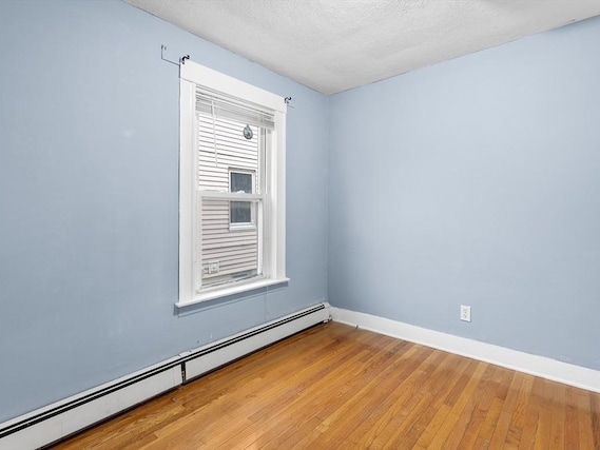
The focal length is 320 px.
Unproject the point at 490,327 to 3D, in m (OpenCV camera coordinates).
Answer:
(1.55, 0.83, 2.54)

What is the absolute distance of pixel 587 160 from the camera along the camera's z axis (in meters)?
2.13

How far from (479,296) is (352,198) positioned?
1515 mm

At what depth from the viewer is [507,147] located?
8.01 feet

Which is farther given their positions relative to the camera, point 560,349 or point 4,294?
point 560,349

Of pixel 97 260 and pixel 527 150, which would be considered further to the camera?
pixel 527 150

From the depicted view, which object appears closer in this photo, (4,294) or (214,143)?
(4,294)

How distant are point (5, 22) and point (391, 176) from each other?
9.29 ft

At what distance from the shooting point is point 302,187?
10.9 feet

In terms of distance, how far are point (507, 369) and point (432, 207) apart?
1412mm

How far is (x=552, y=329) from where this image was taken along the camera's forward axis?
2277 millimetres

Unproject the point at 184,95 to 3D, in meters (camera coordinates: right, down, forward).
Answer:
(-0.82, -0.93, 2.33)

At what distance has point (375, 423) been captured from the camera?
1.85 meters

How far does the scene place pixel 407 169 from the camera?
3009mm

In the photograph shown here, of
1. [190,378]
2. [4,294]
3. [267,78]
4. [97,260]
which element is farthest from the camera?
[267,78]

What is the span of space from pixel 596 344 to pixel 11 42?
3894 millimetres

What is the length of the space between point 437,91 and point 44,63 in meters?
2.80

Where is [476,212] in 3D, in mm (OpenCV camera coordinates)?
(1468, -106, 2610)

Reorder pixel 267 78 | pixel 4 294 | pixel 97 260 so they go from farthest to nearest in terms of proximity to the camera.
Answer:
pixel 267 78
pixel 97 260
pixel 4 294

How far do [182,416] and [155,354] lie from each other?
466 millimetres

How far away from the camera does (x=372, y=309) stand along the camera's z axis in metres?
3.28

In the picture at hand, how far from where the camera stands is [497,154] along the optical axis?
2.49 meters

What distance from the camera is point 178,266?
2.32m
